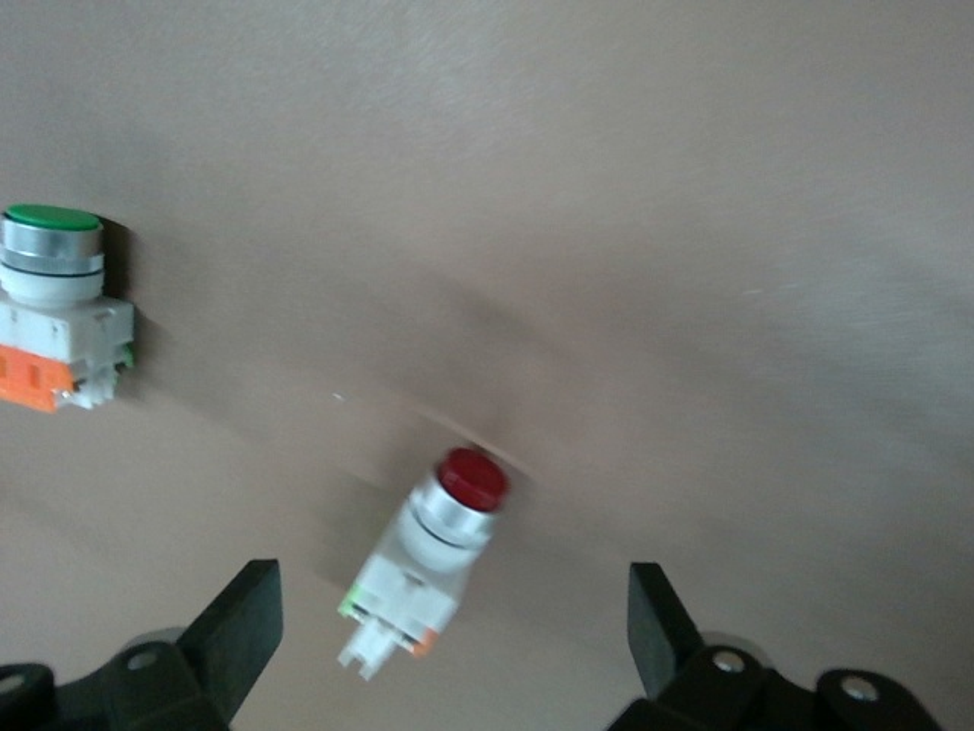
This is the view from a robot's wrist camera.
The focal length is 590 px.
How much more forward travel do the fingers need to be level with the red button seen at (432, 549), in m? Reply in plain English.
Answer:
The gripper's remaining advance to be level with the red button seen at (432, 549) is 0.023 metres.
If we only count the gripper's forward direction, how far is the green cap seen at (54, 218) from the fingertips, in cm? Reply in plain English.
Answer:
Along where the gripper points, the separation between its tips and the green cap seen at (54, 218) is 3.0 centimetres.
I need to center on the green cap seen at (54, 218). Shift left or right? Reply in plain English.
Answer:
Horizontally, the green cap seen at (54, 218) is offset from the gripper to the left.
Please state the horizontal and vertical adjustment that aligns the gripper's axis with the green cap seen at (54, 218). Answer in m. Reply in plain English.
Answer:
Aligning the claw with the green cap seen at (54, 218) in the gripper's own frame takes 0.128 metres left and 0.109 metres up.
